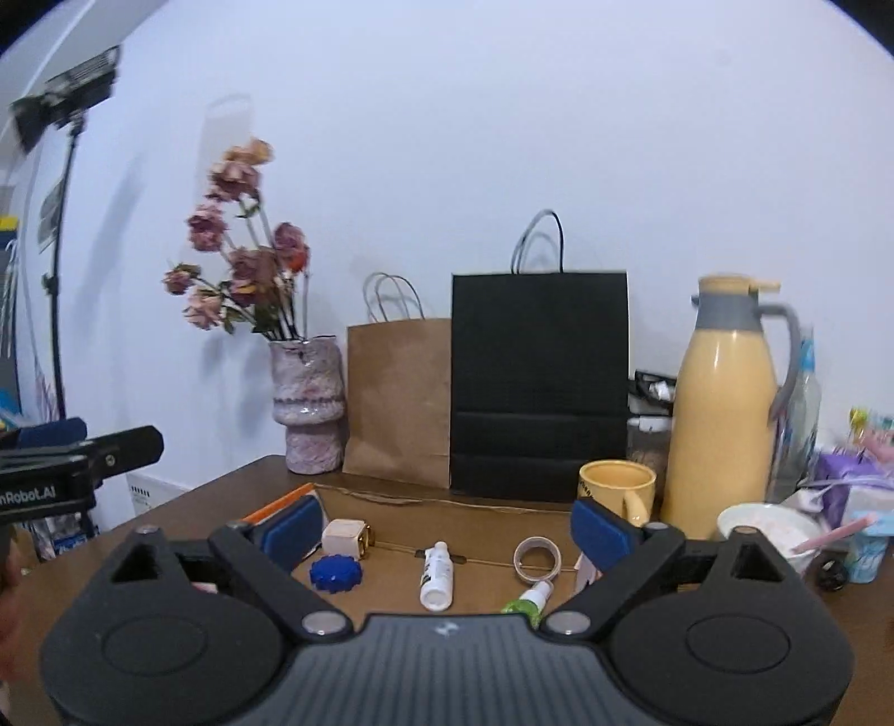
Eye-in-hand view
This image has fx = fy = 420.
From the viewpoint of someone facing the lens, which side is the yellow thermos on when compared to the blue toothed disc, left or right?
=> left
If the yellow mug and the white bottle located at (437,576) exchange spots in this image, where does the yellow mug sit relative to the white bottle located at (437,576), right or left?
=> left
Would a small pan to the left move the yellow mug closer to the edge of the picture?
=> yes
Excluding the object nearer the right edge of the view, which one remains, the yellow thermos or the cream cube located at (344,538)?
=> the cream cube
